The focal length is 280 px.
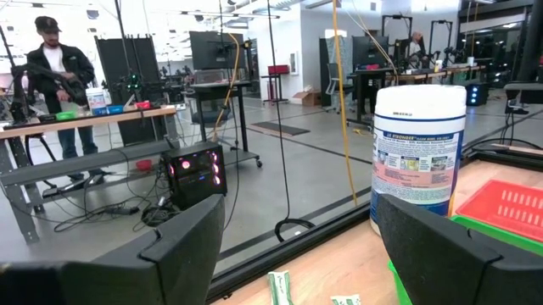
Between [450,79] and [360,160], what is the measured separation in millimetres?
2786

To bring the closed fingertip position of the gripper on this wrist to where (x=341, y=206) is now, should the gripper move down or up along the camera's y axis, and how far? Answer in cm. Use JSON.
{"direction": "down", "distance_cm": 32.2}

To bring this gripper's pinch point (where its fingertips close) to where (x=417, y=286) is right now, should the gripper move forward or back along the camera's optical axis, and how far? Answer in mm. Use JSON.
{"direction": "back", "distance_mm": 29}

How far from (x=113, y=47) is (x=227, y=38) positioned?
88.6cm

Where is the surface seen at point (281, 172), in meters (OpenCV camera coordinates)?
(0.066, 0.154, 2.475)

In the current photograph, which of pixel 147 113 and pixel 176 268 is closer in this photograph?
pixel 176 268

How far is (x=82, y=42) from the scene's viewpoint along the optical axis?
12.477 ft

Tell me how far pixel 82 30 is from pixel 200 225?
486.2cm

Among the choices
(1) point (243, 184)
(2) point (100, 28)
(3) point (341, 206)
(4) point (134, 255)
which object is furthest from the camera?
(2) point (100, 28)

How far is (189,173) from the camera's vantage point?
191.7 centimetres

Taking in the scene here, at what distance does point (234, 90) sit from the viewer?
250.1 centimetres

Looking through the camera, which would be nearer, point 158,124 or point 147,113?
point 147,113

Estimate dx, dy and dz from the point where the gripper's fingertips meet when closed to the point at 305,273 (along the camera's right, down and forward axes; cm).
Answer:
(3.0, 12.7, 23.0)

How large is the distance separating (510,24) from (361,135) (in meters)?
3.160

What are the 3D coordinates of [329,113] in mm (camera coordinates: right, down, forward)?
(908, -674, 4480)

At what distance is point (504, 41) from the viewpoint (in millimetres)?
4180

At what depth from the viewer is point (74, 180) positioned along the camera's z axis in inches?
97.84

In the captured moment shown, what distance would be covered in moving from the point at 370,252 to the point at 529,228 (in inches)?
8.56

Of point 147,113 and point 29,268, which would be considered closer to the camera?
point 29,268

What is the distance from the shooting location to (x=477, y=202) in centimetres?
38.5

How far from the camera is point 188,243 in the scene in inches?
2.88

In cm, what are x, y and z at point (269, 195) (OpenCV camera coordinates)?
(-3.4, 30.3, 207.9)

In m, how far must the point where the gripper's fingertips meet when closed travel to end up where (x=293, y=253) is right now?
0.287

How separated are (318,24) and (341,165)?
3.690m

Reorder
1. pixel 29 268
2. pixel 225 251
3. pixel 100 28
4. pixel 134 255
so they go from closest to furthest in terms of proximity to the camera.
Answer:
1. pixel 29 268
2. pixel 134 255
3. pixel 225 251
4. pixel 100 28

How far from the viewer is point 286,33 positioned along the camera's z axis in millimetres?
5179

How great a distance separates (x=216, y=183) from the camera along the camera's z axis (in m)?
2.056
